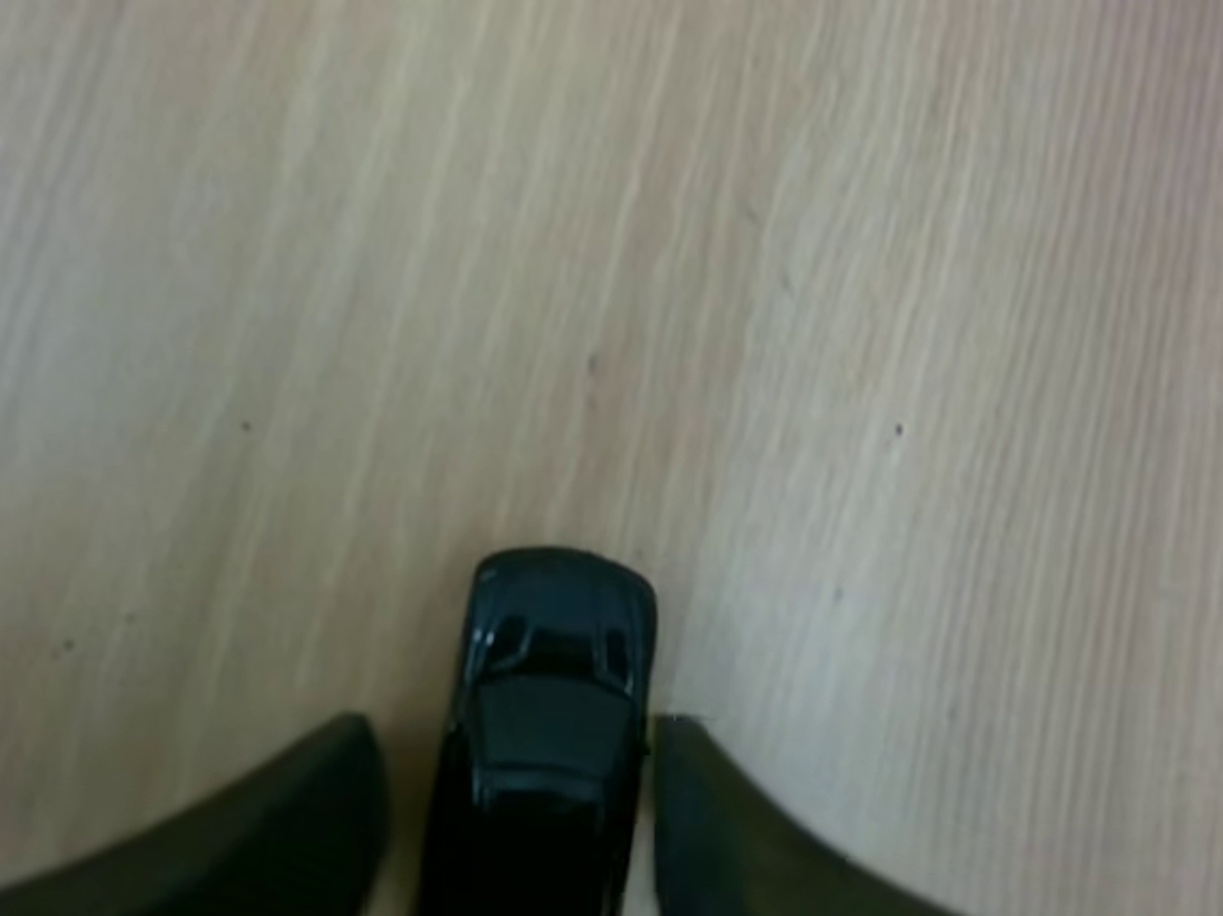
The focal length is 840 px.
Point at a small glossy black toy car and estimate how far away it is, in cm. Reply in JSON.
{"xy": [541, 751], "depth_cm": 10.7}
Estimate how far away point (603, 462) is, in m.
0.131
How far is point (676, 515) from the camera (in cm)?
13.2
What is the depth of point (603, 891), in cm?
10.7
